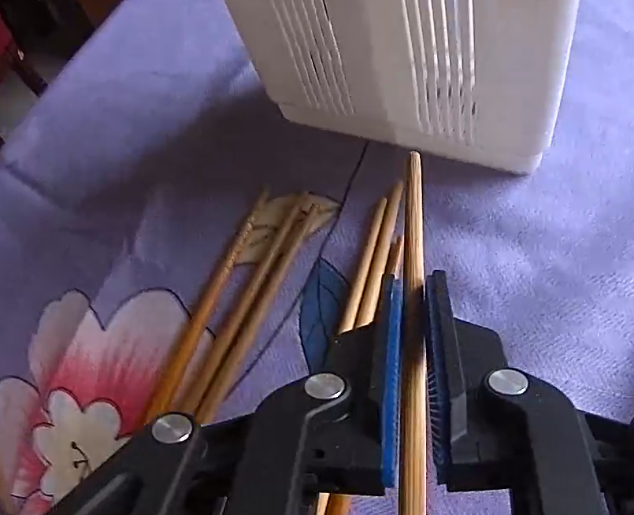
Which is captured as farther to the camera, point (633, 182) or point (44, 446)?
point (44, 446)

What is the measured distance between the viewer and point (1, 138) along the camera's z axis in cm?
156.7

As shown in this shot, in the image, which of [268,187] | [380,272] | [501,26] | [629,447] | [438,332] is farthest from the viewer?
[268,187]

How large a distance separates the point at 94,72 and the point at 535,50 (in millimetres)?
306

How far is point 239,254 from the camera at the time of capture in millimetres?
210

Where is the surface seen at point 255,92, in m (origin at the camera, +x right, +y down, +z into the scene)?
(-0.035, -0.088, 0.253)

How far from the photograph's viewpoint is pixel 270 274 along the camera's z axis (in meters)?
0.201

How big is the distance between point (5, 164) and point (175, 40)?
0.154 metres

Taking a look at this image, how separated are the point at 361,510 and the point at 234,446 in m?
0.097

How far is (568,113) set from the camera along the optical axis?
0.643 feet

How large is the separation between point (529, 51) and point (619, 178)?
85 millimetres

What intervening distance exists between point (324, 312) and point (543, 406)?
121 millimetres

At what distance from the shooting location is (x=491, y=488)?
2.81 inches

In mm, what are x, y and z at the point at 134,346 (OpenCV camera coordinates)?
(-82, 41, 203)

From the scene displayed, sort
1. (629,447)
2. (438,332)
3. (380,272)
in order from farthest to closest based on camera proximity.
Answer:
1. (380,272)
2. (438,332)
3. (629,447)

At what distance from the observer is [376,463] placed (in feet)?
0.238

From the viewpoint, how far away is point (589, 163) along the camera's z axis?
0.183m

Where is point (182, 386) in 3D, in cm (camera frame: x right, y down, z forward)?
(-5.6, 5.4, 19.0)

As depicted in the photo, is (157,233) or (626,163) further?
(157,233)

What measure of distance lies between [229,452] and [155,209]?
0.178 m

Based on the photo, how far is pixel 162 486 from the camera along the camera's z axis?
6.4 cm

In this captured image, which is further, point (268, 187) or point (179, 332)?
point (268, 187)

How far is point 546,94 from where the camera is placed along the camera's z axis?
0.144 metres
